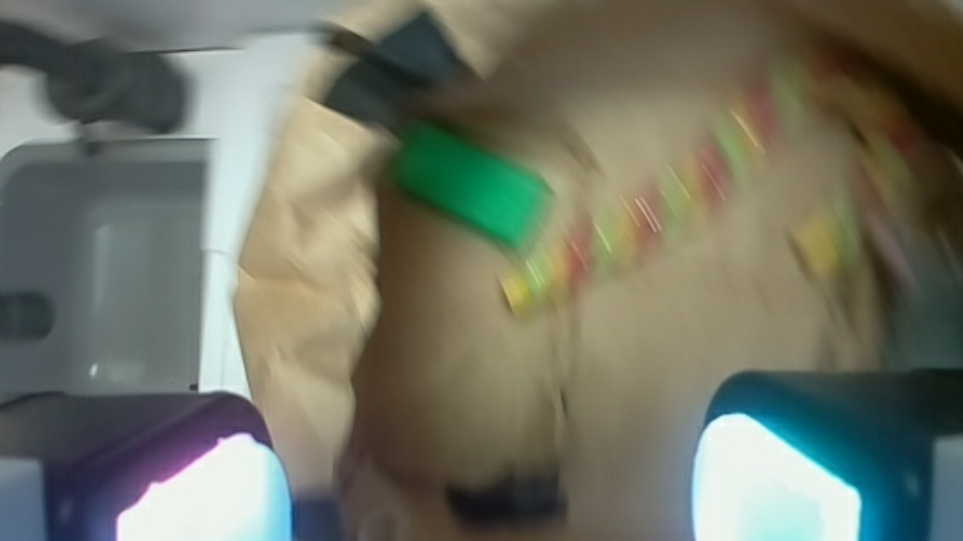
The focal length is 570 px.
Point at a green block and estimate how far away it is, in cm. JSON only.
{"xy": [489, 194], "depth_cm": 23.1}
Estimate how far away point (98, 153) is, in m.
0.30
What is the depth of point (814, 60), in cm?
21.3
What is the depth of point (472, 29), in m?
0.15
